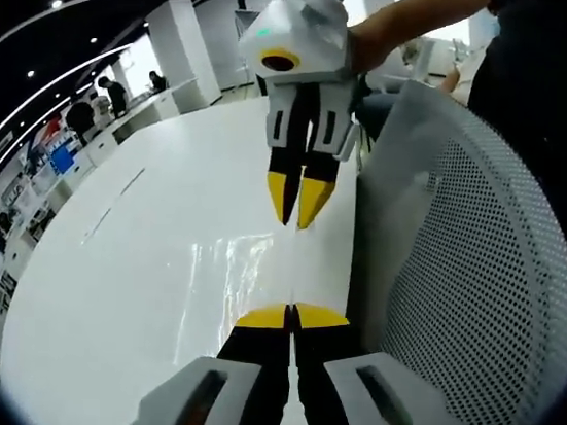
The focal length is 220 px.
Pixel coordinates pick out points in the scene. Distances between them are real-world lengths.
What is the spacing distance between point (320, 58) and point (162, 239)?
332 mm

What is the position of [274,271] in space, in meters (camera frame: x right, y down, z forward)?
(-0.010, 0.066, 0.239)

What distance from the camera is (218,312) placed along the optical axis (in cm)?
21.4

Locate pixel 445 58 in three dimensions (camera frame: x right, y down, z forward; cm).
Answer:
(318.3, -299.5, 255.0)

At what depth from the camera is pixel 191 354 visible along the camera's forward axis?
0.594ft

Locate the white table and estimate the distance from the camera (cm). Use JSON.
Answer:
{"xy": [128, 295], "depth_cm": 24.6}

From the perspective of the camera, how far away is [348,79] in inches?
5.32

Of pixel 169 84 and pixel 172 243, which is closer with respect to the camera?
pixel 172 243

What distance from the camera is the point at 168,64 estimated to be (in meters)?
3.224

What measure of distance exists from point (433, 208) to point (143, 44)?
6.265 metres

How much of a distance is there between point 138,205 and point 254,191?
28.6 centimetres

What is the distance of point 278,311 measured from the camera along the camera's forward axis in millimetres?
100

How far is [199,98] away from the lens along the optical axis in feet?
12.110

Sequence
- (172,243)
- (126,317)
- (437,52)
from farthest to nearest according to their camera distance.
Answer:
(437,52)
(172,243)
(126,317)

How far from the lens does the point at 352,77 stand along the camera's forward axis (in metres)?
0.136

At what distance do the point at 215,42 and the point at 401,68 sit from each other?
437.0cm

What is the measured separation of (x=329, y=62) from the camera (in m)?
0.112

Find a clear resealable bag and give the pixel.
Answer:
(234,264)
